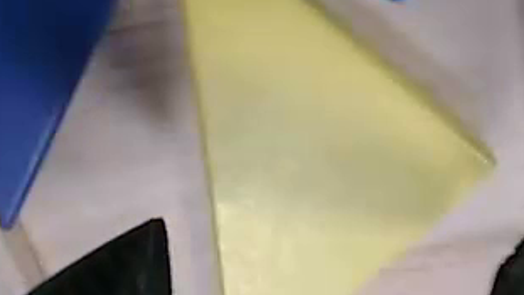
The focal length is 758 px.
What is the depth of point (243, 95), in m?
0.137
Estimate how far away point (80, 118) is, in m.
0.142
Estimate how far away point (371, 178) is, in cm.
14.3
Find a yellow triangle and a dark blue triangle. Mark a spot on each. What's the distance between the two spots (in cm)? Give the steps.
Yellow triangle: at (315, 167), depth ≈ 14.3 cm
Dark blue triangle: at (14, 49), depth ≈ 13.4 cm
Difference in the image plane ≈ 5.9 cm
Depth difference = 14.3 − 13.4 = 0.9 cm
Straight-line distance = √(difference in the image plane² + depth difference²) = √(5.9² + 0.9²) = 6.0 cm
